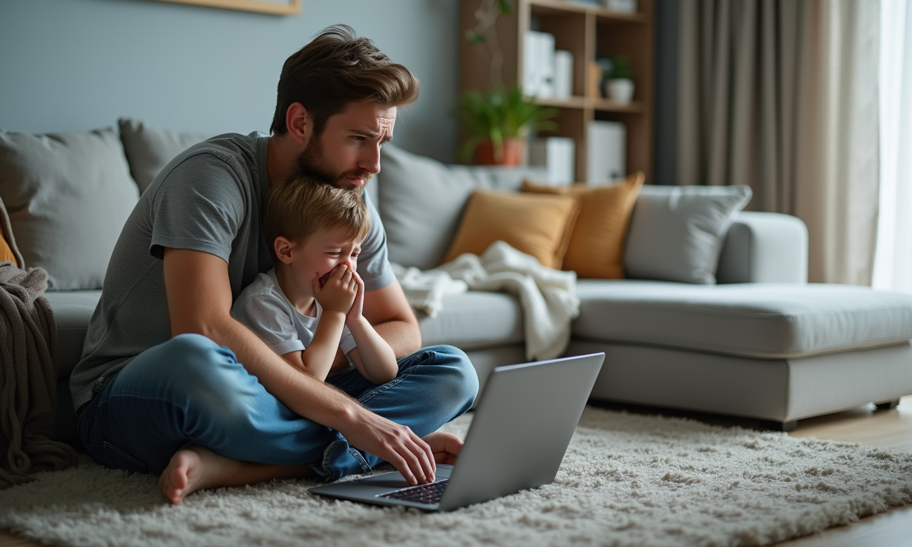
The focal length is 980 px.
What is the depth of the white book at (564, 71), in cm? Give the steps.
Opposite edges: (564, 50), (562, 99)
Physical size ≈ 22.0 cm
Apparent size = √((564 - 562)² + (99 - 50)²) = 49 px
Depth = focal length · physical size / apparent size = 980 · 22.0 / 49 = 440.0 cm
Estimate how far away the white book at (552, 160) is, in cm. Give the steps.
Opposite edges: (552, 136), (552, 184)
Physical size ≈ 21.2 cm
Apparent size = 184 - 136 = 48 px
Depth = focal length · physical size / apparent size = 980 · 21.2 / 48 = 432.8 cm
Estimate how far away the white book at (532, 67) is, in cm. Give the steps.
Opposite edges: (532, 30), (530, 95)
Physical size ≈ 28.3 cm
Apparent size = √((532 - 530)² + (95 - 30)²) = 65 px
Depth = focal length · physical size / apparent size = 980 · 28.3 / 65 = 426.7 cm
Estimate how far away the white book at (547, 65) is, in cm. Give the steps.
Opposite edges: (547, 33), (546, 97)
Physical size ≈ 28.5 cm
Apparent size = √((547 - 546)² + (97 - 33)²) = 64 px
Depth = focal length · physical size / apparent size = 980 · 28.5 / 64 = 436.4 cm
